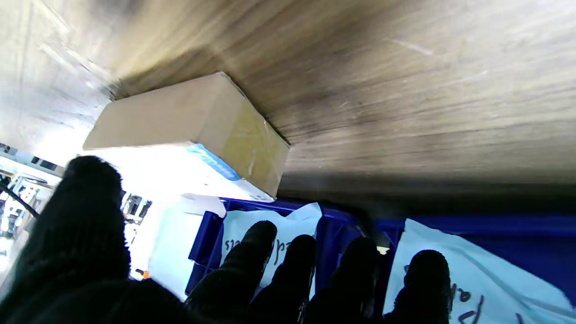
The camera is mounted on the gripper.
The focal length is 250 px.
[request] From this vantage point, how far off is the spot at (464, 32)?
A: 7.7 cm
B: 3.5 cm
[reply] A: 7.7 cm
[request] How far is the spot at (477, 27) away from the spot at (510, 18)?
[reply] 0.8 cm
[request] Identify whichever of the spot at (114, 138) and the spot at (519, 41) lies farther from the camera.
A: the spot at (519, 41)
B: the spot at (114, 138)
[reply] B: the spot at (114, 138)
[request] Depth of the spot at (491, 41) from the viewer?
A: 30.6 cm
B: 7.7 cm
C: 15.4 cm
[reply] B: 7.7 cm
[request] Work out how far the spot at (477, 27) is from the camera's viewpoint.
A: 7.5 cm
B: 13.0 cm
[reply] A: 7.5 cm
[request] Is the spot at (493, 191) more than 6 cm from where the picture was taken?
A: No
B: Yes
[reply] B: Yes
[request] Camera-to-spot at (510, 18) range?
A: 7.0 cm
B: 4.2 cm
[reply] A: 7.0 cm
